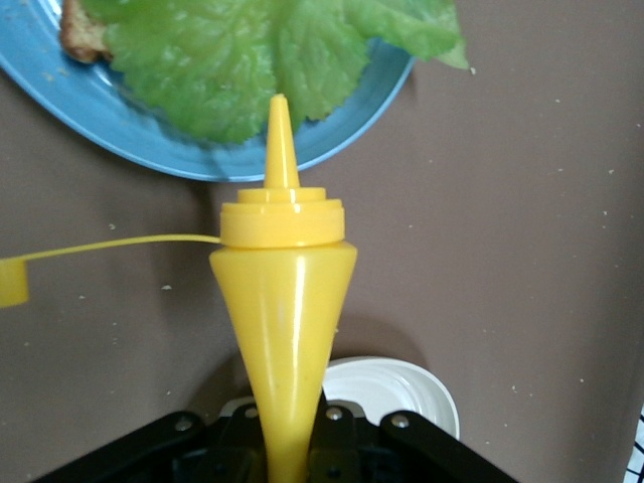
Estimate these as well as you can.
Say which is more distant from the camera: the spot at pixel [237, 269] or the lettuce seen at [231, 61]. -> lettuce seen at [231, 61]
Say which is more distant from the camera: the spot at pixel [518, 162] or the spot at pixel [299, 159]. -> spot at pixel [518, 162]
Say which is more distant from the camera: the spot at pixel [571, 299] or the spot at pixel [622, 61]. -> spot at pixel [571, 299]
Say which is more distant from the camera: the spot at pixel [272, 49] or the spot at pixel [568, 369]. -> spot at pixel [568, 369]
